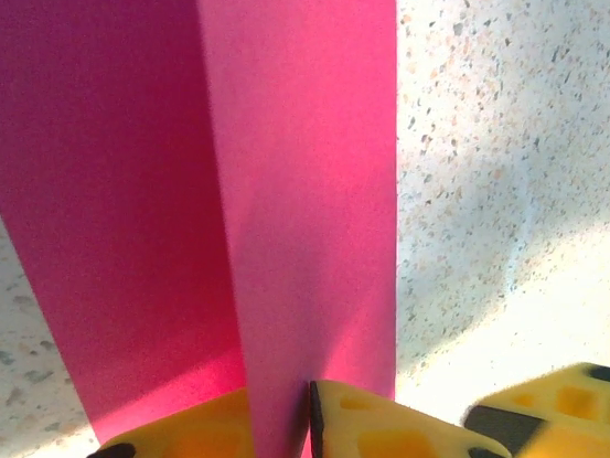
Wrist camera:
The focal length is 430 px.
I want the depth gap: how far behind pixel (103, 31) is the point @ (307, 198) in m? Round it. 0.03 meters
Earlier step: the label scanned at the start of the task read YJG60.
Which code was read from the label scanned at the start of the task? The label read YJG60.
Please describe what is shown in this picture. A folded sheet of bright pinkish-red material lies over a pale speckled surface, with yellow and black gripper fingers visible along the bottom edge.
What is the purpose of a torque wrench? A torque wrench is used to tighten a fastener to a specified torque.
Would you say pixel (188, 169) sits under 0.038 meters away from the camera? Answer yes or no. No
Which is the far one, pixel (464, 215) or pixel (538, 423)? Pixel (464, 215)
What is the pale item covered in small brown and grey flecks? A speckled, terrazzo-like surface
